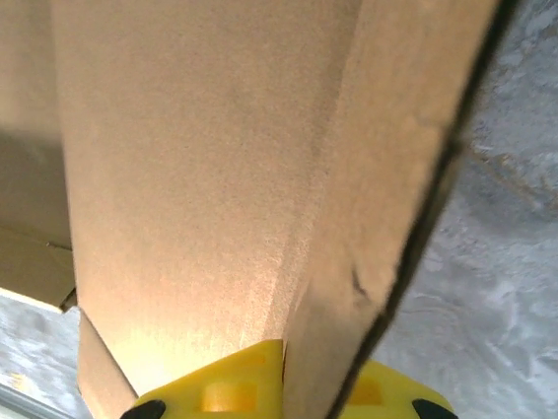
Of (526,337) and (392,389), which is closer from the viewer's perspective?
(392,389)

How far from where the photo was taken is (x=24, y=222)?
0.935 feet

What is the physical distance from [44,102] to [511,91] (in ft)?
0.945

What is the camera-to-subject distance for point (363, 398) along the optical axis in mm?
70

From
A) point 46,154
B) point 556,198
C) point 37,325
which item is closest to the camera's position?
point 556,198

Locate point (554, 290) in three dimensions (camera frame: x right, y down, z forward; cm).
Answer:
(17.0, 5.0, 23.4)

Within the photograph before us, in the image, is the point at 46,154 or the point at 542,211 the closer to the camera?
the point at 542,211

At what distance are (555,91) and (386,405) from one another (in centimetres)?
22.5

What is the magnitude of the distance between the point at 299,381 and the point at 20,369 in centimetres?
37.3

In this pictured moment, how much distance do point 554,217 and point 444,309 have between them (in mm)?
86

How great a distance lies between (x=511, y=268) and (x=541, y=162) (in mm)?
67

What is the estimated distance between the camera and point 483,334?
0.249 metres

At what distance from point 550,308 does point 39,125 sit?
35.2 cm

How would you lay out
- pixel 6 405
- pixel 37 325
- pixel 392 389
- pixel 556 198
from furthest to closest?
pixel 6 405 > pixel 37 325 > pixel 556 198 > pixel 392 389

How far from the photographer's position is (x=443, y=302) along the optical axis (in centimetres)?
25.0

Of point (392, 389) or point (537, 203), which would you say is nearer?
point (392, 389)

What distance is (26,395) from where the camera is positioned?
0.350 meters

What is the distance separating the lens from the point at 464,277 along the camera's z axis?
0.244 metres

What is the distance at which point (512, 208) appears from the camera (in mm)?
229

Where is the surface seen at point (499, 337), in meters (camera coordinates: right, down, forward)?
(0.144, 0.084, 0.248)

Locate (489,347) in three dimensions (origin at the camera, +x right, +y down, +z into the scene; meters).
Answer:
(0.139, 0.091, 0.250)

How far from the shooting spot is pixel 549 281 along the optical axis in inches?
9.18

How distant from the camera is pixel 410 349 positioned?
26.2cm
